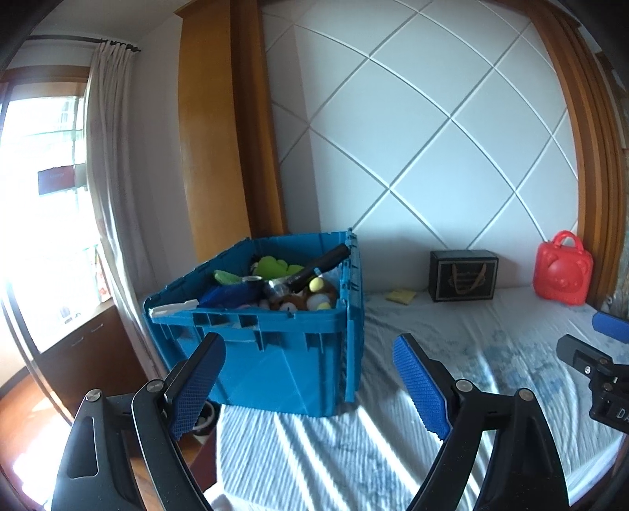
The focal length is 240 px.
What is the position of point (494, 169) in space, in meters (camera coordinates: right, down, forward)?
(0.771, -0.417, 0.732)

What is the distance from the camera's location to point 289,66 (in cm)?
78.7

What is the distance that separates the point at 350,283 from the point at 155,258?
56.09 inches

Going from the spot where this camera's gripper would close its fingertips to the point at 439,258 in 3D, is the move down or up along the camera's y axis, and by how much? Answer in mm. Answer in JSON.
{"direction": "up", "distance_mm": 72}

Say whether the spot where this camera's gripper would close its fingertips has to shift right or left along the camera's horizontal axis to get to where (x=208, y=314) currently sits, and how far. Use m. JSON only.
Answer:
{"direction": "left", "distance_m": 0.167}

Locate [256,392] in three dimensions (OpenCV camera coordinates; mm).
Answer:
(-113, 259, 456)

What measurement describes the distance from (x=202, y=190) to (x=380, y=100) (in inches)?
32.29

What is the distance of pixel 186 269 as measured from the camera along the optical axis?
1313mm

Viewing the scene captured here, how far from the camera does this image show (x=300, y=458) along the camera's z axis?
0.363 meters

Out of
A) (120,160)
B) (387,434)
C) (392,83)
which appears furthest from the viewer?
(120,160)

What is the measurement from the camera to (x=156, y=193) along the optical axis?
46.80 inches

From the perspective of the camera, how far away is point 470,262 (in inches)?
30.32

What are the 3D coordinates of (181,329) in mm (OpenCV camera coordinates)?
(-248, 118, 411)

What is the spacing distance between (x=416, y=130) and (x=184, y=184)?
39.31 inches

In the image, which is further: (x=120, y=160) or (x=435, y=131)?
(x=120, y=160)

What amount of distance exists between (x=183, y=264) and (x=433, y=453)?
1450mm

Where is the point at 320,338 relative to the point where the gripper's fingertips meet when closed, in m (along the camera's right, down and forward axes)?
(0.016, 0.065, 0.209)

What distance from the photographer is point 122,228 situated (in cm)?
106.8

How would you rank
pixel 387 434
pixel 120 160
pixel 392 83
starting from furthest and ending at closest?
pixel 120 160 > pixel 392 83 > pixel 387 434

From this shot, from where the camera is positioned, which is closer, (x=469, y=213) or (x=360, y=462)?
(x=360, y=462)

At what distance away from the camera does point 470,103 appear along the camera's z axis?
659 mm

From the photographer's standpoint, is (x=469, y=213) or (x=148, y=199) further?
(x=148, y=199)

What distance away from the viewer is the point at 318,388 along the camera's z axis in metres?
0.412

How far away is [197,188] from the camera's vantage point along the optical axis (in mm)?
912

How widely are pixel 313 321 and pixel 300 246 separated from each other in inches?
22.86

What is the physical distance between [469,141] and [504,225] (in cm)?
39.4

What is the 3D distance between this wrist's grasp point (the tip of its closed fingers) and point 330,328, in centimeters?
20.7
